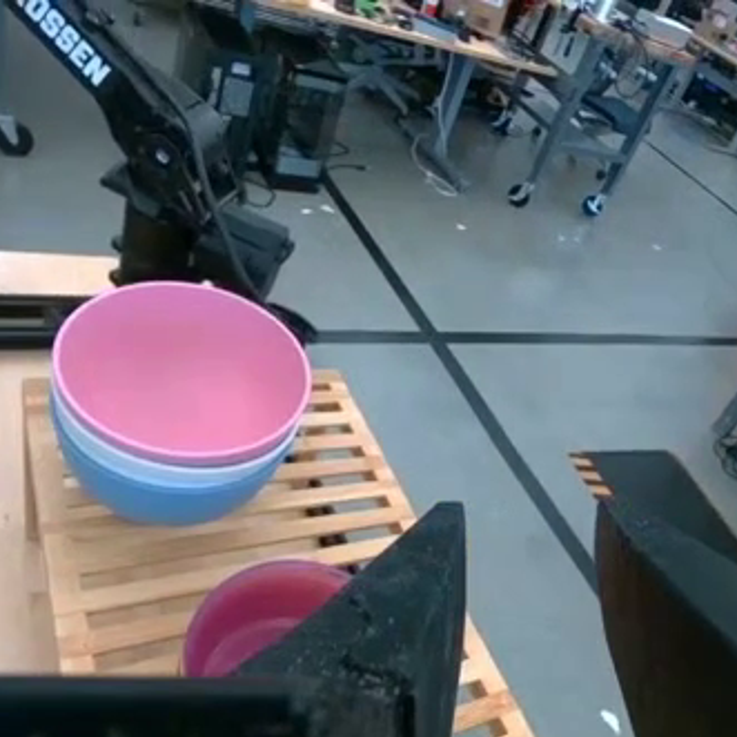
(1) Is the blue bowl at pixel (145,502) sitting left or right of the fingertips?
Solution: left
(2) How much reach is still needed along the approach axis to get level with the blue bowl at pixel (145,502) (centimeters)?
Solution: 27.2
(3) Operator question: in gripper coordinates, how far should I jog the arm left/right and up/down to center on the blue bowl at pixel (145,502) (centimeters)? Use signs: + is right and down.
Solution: [-19.0, 14.2]
